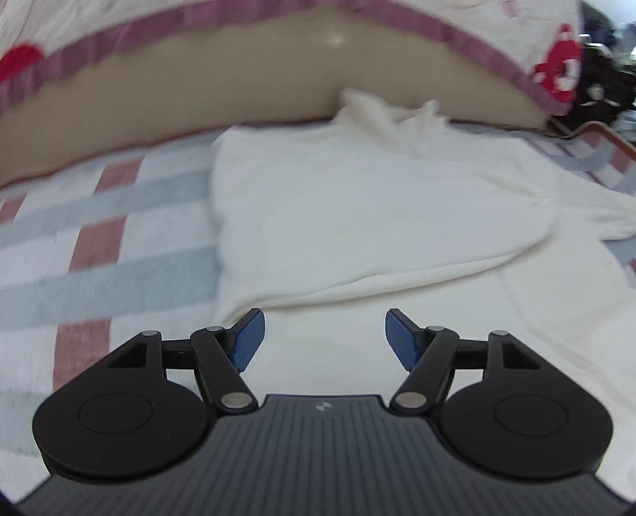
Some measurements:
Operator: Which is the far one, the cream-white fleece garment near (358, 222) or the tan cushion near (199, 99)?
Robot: the tan cushion
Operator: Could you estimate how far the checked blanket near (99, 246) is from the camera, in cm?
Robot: 26 centimetres
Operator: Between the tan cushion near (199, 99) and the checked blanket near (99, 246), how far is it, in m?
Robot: 0.26 metres
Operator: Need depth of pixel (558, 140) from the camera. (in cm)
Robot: 64 centimetres
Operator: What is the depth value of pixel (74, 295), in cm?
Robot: 22 centimetres
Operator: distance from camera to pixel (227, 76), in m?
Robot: 0.36 metres
